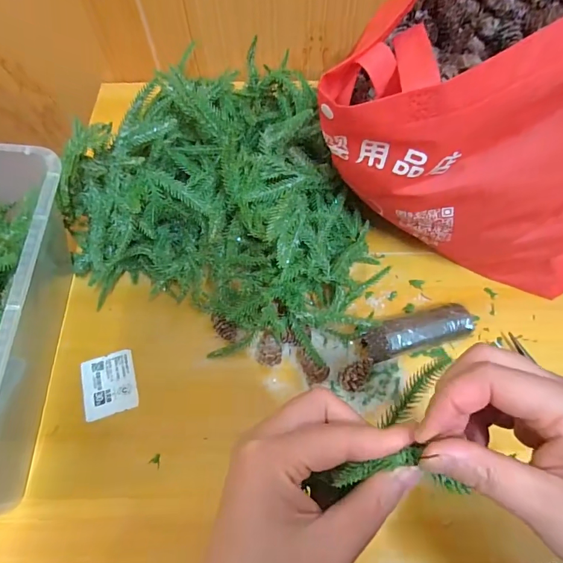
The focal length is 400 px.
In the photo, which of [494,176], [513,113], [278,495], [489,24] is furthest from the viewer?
[489,24]

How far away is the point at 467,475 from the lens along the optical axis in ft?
0.56

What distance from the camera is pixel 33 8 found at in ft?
1.69

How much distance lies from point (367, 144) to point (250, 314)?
180 mm

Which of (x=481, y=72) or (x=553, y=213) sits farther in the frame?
(x=553, y=213)

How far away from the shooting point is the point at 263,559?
16.0cm

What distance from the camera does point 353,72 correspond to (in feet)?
0.91

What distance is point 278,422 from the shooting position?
0.630ft

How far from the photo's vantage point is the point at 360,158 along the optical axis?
316 millimetres

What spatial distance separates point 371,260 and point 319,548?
320 mm

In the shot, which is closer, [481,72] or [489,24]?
[481,72]

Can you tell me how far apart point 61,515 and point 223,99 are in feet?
1.38

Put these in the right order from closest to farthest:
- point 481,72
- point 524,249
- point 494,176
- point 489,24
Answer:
point 481,72 < point 494,176 < point 524,249 < point 489,24

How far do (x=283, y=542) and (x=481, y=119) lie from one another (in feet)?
0.95

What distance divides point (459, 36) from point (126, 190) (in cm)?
37.7

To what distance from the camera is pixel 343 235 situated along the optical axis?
426mm

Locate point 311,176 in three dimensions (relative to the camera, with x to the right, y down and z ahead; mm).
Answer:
(28, -97, 373)

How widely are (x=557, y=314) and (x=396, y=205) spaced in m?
0.21

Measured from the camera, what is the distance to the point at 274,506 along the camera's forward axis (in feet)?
0.53

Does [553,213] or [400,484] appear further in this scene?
[553,213]

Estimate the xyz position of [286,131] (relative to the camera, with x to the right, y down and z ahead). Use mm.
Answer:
(5, -146, 393)

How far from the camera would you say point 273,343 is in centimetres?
38.0

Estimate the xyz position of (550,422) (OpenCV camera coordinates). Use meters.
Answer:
(0.107, 0.056, 0.160)
